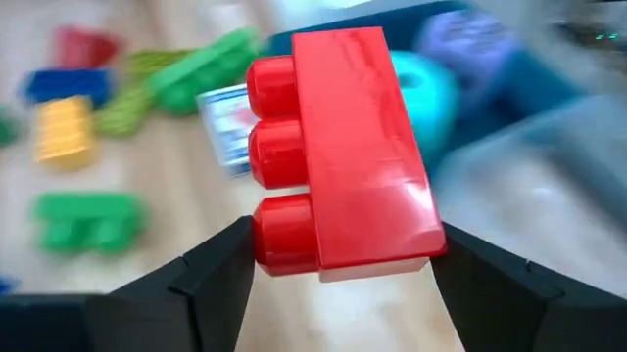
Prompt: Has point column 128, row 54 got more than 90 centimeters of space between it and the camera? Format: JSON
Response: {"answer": false}

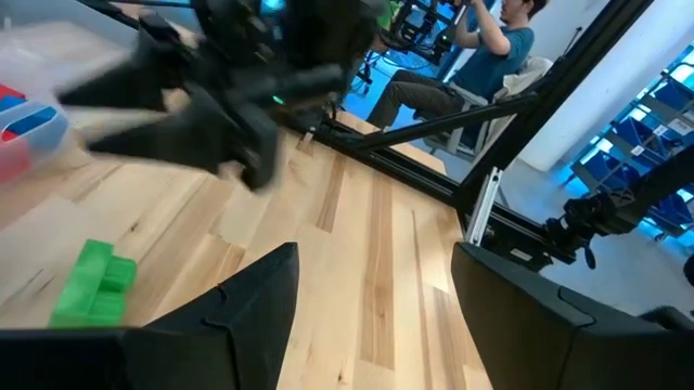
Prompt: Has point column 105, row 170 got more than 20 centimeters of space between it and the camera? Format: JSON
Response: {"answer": true}

